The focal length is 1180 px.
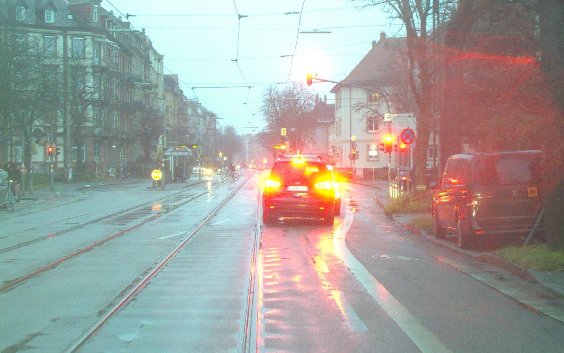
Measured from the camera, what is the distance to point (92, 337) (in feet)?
34.4

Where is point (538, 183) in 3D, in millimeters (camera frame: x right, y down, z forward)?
(4829, 136, 22147)

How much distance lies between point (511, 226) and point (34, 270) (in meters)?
9.47

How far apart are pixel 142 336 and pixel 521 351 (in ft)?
10.9

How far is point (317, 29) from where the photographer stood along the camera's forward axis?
208 feet

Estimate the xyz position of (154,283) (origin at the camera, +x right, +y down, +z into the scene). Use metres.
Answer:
(-1.67, 1.40, 15.42)

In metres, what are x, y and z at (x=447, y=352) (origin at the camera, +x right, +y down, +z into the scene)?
(1.38, 1.45, 9.80)

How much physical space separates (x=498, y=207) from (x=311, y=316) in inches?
432

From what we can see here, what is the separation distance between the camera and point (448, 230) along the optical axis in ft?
85.8

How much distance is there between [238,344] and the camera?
10060mm

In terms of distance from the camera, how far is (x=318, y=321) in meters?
11.7

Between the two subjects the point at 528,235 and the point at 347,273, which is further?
the point at 528,235

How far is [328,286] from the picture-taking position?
48.6 ft

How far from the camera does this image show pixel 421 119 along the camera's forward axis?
48045 millimetres

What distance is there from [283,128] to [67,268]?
5623 centimetres

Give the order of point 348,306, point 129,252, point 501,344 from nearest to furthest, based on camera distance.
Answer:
point 501,344
point 348,306
point 129,252

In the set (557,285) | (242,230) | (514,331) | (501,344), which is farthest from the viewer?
(242,230)

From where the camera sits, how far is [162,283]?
50.0 feet

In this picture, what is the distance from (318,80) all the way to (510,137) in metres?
20.6

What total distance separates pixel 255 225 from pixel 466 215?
8017mm

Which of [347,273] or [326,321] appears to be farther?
[347,273]

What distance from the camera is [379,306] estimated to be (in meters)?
13.2

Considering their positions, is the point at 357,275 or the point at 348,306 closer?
the point at 348,306
